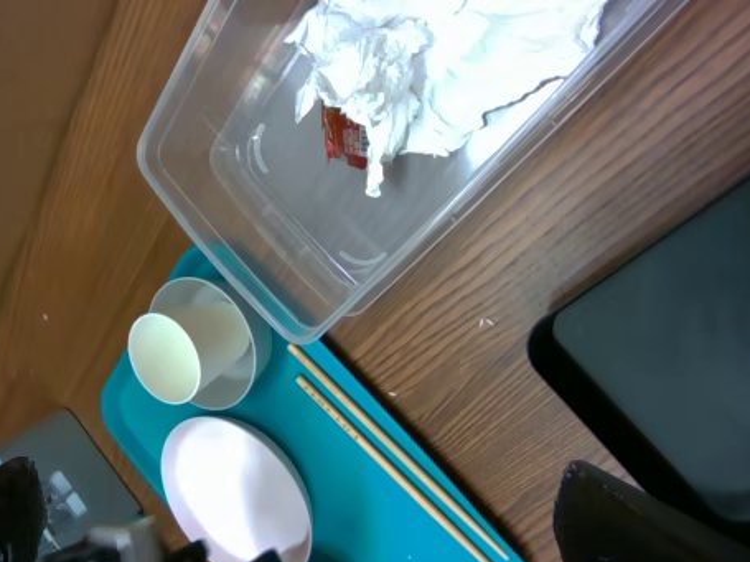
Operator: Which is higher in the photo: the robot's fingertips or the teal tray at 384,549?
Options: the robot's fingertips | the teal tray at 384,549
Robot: the robot's fingertips
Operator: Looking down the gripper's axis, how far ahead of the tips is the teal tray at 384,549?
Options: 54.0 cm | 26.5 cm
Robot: 26.5 cm
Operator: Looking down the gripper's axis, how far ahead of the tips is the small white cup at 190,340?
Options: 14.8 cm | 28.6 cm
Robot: 28.6 cm
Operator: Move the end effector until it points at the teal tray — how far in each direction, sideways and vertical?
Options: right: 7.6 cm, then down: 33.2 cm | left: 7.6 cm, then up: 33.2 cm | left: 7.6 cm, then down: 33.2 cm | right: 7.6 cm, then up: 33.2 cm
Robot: right: 7.6 cm, then down: 33.2 cm
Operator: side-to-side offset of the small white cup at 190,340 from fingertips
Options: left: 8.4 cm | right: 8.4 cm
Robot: left: 8.4 cm
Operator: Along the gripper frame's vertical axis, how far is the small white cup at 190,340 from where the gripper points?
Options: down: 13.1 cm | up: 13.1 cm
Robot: down: 13.1 cm
